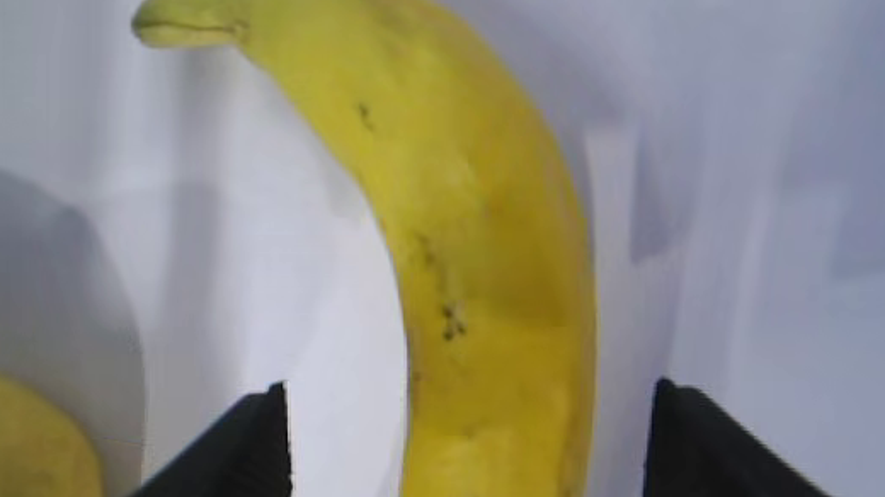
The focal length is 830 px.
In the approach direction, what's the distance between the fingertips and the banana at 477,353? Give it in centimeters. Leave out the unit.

1.1

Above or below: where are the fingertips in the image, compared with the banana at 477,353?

below

